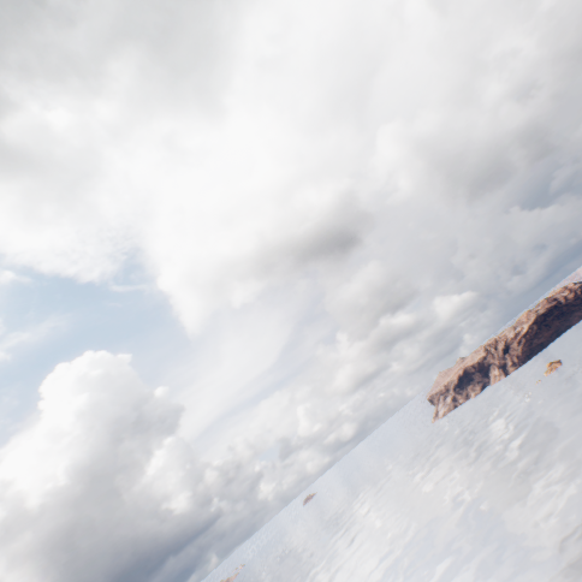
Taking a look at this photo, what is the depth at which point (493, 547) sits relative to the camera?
63198 millimetres

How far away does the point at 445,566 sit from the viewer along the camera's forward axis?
6918cm

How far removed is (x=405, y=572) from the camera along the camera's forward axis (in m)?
78.5

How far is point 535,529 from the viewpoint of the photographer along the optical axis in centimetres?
5900

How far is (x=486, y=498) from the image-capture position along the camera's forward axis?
265 feet

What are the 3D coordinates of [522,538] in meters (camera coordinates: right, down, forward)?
(34.85, 36.83, 59.68)

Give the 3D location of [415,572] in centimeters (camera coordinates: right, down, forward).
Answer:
(2357, 5286, 7542)

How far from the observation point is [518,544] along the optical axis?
5905 cm

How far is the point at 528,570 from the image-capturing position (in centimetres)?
5239

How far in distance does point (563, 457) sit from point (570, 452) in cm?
153

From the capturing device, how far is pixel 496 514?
72.0m

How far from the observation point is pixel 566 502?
59089mm

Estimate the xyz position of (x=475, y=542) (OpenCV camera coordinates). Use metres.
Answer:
(31.87, 43.05, 68.50)
